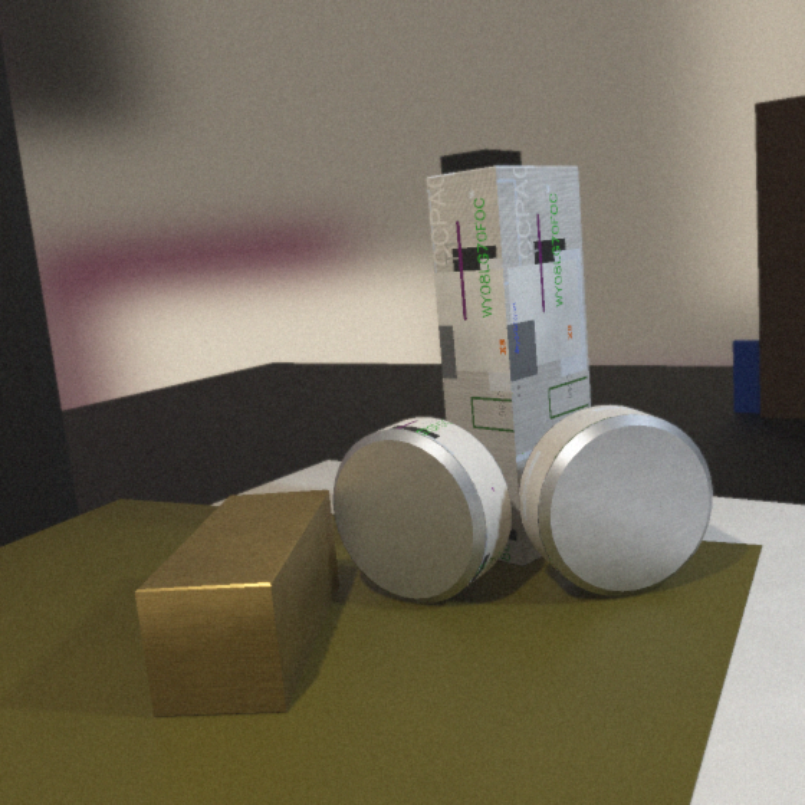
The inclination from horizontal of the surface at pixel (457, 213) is 90 deg.
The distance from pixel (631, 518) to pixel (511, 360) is 9.6 centimeters.
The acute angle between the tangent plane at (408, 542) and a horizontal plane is 90 deg.
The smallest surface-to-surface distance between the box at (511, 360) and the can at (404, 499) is 2.8 centimeters.
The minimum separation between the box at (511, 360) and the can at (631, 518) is 2.3 centimeters.
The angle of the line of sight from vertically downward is 80 deg.
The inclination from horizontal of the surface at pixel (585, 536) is 90 deg.
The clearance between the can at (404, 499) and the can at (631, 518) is 0.5 centimeters.
